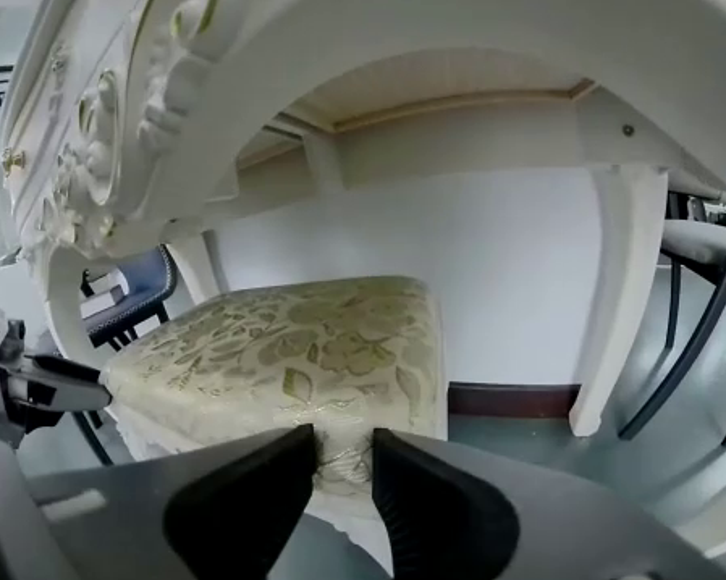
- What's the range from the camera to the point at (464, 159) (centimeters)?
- The depth is 36.3 cm.
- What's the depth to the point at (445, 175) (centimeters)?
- I'd estimate 38.4 cm.
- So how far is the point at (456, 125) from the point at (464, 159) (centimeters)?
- Straight line: 5.5 cm.
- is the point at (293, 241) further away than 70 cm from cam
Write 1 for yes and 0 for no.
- 0
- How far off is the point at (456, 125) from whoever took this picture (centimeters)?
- Its depth is about 34.4 cm.
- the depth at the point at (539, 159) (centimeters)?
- The camera is 32.4 cm from the point at (539, 159).
